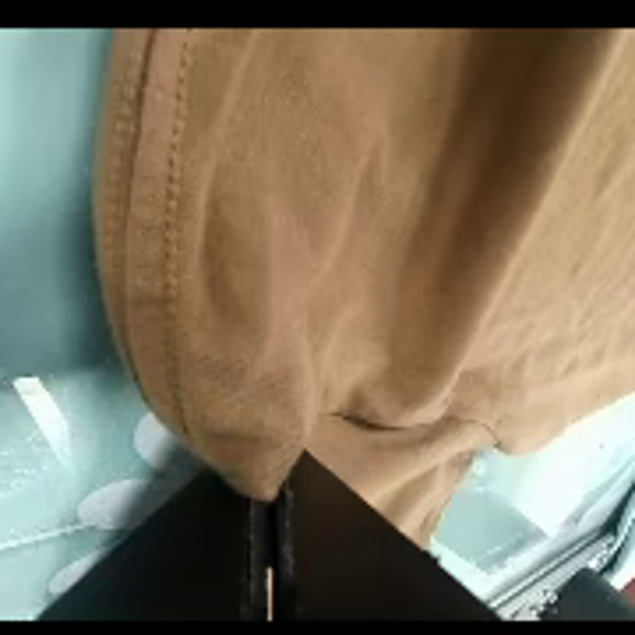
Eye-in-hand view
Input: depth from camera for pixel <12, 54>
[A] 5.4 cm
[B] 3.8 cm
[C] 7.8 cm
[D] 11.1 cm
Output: D
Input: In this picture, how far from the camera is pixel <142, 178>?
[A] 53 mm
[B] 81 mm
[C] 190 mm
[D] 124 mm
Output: D
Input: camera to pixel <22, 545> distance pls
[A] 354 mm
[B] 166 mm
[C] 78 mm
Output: B
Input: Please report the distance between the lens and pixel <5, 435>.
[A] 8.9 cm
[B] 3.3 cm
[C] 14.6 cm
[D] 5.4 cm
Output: C
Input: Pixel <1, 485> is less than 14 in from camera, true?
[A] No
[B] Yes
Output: B
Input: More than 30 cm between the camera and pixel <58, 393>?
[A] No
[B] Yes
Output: A
